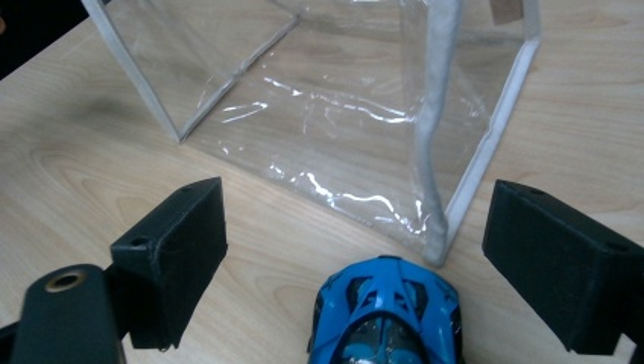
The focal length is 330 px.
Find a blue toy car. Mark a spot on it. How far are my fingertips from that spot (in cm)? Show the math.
Where the fingertips would meet: at (347, 201), depth ≈ 11.2 cm
Blue toy car: at (388, 313), depth ≈ 15.0 cm
Forward = object depth − fingertip depth = 15.0 − 11.2 = 3.8 cm
Right of the fingertips ≈ 2.2 cm
Down from the fingertips ≈ 5.4 cm
Straight-line distance = √(forward² + right² + down²) = √(3.8² + 2.2² + 5.4²) = 7.0 cm
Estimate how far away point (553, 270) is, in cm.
7.0
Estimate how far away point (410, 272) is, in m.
0.164
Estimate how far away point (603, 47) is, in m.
0.239
